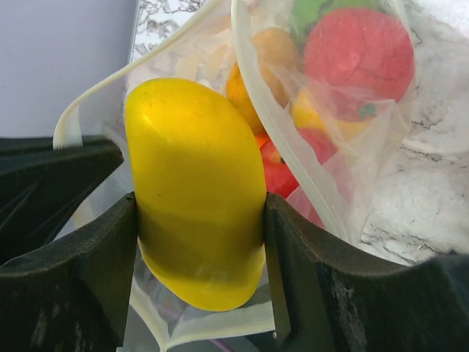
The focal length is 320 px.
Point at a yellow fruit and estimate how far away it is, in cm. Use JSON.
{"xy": [195, 156], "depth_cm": 11.7}
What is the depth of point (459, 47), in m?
0.236
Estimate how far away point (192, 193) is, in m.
0.120
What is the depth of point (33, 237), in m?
0.140
